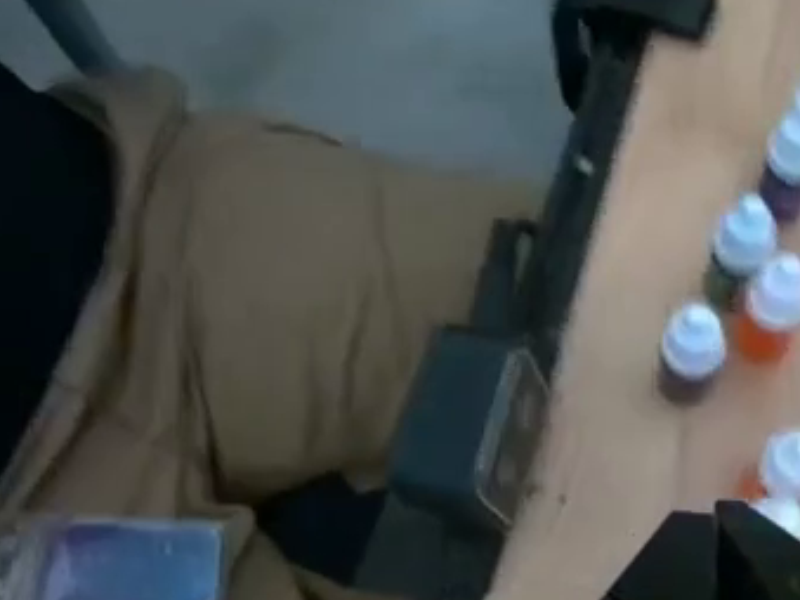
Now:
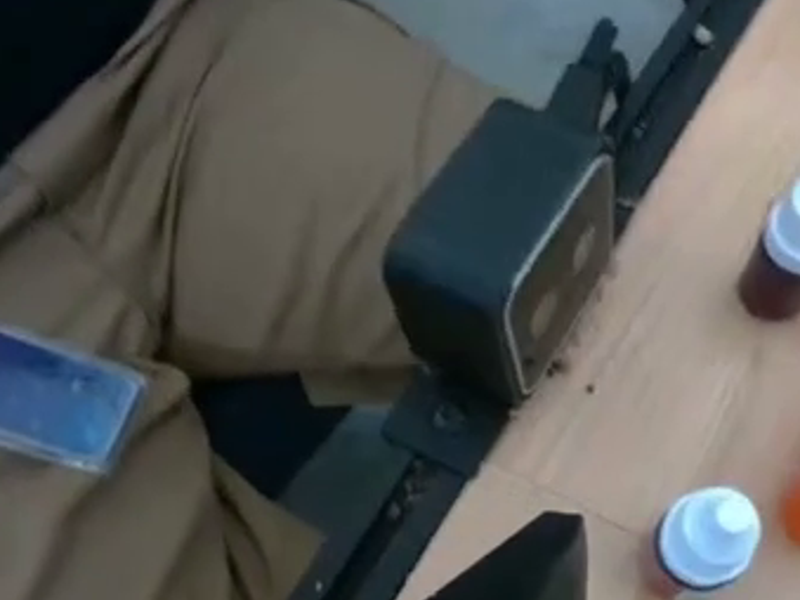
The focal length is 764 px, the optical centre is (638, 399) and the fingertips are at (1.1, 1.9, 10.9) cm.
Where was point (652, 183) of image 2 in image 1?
[570, 307]
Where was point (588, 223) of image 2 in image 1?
[524, 395]
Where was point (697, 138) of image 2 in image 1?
[595, 265]
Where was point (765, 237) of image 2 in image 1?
[663, 356]
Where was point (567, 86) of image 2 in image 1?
[483, 291]
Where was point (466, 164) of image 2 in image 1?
[423, 391]
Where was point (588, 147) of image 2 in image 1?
[507, 352]
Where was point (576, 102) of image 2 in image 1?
[492, 307]
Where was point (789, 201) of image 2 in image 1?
[670, 334]
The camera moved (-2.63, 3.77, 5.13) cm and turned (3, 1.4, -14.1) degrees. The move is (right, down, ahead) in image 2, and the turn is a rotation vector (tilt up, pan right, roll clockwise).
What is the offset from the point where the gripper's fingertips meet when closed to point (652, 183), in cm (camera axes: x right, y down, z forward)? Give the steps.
Same point in image 1: (570, 307)
Lens distortion: small
With the camera's turn undone = (570, 307) rotated by (-3, -1.4, 14.1) degrees = (571, 331)
Parallax in y = 331 − 183 = 148 px
Pixels from centre = 331 − 399 = -68 px
Depth = (focal length × move down − pixels from centre × move ahead) / parallax = (764 × 3.77 − (-68) × 5.13) / 148 = (2880.28 − (-348.84)) / 148 = 3229.12 / 148 = 21.8 cm
Right of the camera = (x − centre x) × depth / focal length = (652 − 638) × 21.8 / 764 = 0.4 cm
Down from the camera = (y − centre y) × depth / focal length = (183 − 399) × 21.8 / 764 = -6.2 cm
Offset = (right, down, depth) − fingertips = (0.4, -6.2, 21.8) − (1.1, 1.9, 10.9) = (-0.7, -8.1, 10.9) cm
Would closing now pinch that exact spot? no
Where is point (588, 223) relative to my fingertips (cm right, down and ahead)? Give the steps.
Same point in image 1: (524, 395)
Lens distortion: small
With the camera's turn undone = (524, 395) rotated by (-3, -1.4, 14.1) degrees = (505, 405)
Parallax in y = 405 − 223 = 182 px
Pixels from centre = 405 − 399 = 6 px
Depth = (focal length × move down − pixels from centre × move ahead) / parallax = (764 × 3.77 − 6 × 5.13) / 182 = (2880.28 − 30.78) / 182 = 2849.5 / 182 = 15.7 cm
Right of the camera = (x − centre x) × depth / focal length = (588 − 638) × 15.7 / 764 = -1.0 cm
Down from the camera = (y − centre y) × depth / focal length = (223 − 399) × 15.7 / 764 = -3.6 cm
Offset = (right, down, depth) − fingertips = (-1.0, -3.6, 15.7) − (1.1, 1.9, 10.9) = (-2.1, -5.5, 4.8) cm
Would closing now pinch that exact spot? no
